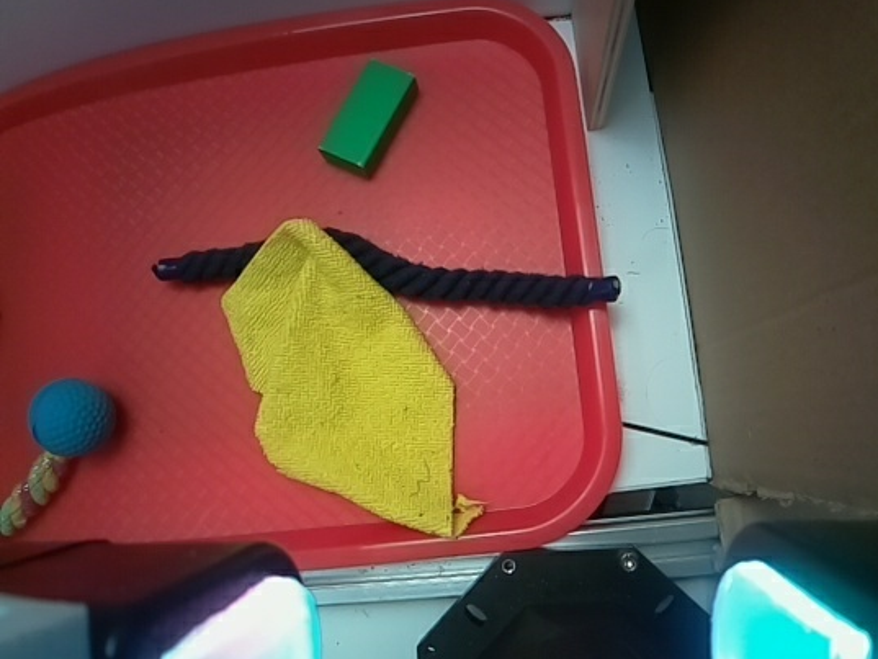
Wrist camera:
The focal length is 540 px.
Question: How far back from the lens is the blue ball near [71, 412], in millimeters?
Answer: About 279 mm.

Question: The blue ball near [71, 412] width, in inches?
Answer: About 1.7 in.

